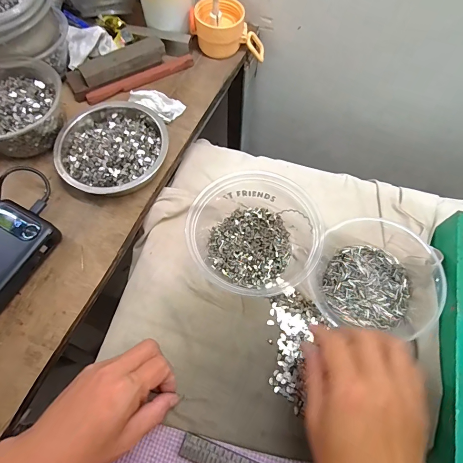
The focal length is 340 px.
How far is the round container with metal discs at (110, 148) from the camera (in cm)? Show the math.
Edges: (53, 148), (168, 148)
Real size ~ 13.3 cm
Size in the image = 168 - 53 = 115 px
Distance from the camera = focal length * real size / size in the image = 340 * 13.3 / 115 = 39.3 cm
